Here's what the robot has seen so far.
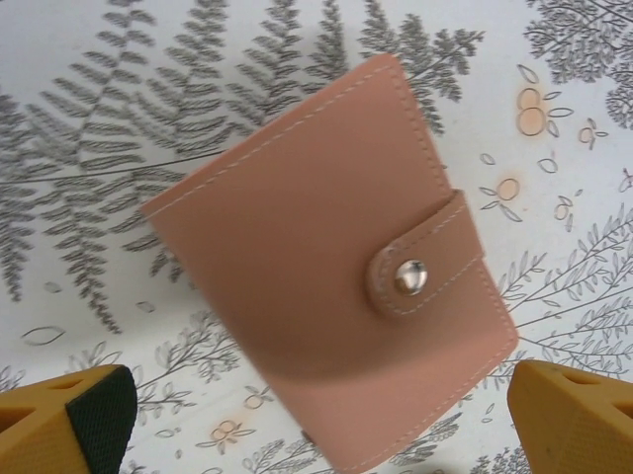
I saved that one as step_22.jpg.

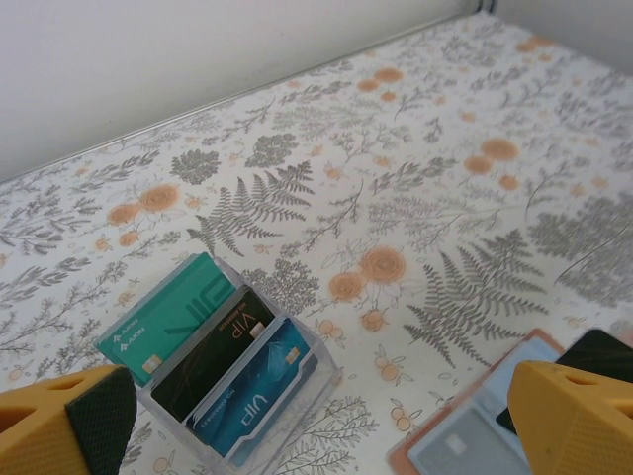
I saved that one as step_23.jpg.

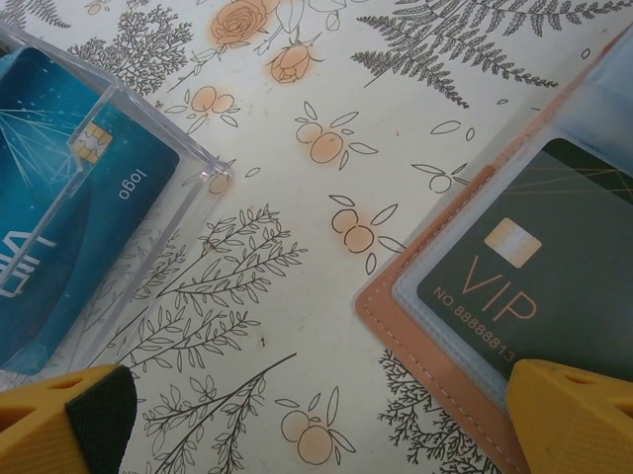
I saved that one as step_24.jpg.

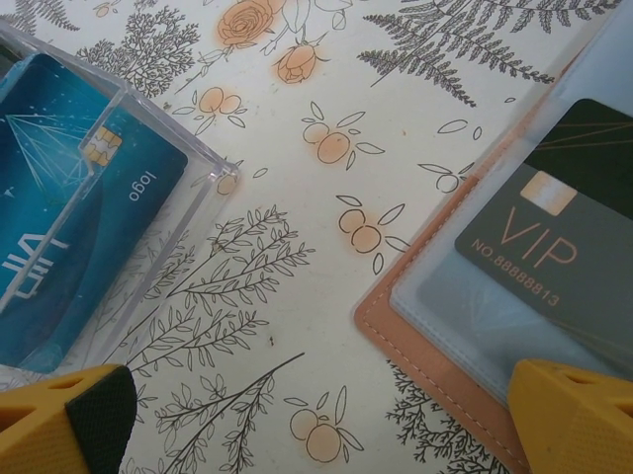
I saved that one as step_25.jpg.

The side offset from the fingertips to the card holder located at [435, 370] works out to 0.031 m to the right.
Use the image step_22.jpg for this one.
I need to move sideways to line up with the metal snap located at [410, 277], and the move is 0.024 m to the right.
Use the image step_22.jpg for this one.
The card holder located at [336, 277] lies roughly 0.027 m from the fingertips.
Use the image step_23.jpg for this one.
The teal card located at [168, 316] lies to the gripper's left.
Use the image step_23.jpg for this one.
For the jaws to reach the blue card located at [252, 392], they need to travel 0.042 m to the left, 0.129 m down and 0.117 m forward.
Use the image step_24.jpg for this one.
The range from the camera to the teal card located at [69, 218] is 0.125 m.
